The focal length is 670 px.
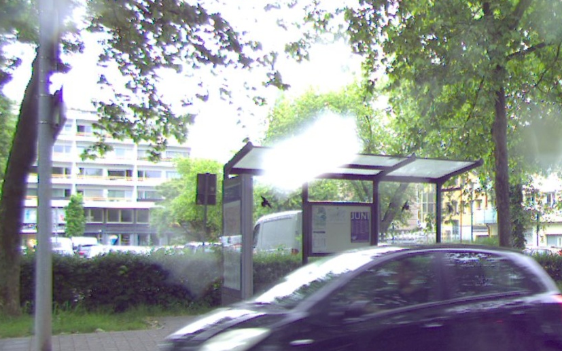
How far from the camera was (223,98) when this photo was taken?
14624 millimetres

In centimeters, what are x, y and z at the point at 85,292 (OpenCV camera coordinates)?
(-364, 221, 1399)

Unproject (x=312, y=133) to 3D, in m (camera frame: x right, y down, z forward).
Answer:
(2.06, -2.48, 42.17)

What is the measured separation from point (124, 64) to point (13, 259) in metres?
7.53

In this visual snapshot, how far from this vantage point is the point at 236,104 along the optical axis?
1481 centimetres

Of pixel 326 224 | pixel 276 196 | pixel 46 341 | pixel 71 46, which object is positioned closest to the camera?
pixel 46 341

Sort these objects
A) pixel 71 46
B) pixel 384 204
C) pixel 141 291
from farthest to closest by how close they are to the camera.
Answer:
pixel 384 204 → pixel 71 46 → pixel 141 291

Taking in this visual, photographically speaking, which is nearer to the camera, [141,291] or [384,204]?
[141,291]

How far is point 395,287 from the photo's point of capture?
5.61 m

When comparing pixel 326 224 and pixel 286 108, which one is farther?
pixel 286 108

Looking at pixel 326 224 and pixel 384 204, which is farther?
pixel 384 204

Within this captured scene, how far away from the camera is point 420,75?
11922 mm

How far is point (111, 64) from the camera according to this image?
654 inches

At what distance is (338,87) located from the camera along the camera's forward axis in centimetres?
4026

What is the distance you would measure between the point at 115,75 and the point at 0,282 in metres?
6.00

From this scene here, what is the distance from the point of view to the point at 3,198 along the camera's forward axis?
40.1 feet

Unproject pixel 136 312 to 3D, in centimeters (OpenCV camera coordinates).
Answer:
(-229, 218, 1167)

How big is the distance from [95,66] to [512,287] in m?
12.5

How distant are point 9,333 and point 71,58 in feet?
38.0

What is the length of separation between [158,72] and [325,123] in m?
23.8

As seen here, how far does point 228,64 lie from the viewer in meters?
14.9

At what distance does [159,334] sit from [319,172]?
4832mm

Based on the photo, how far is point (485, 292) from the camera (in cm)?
558
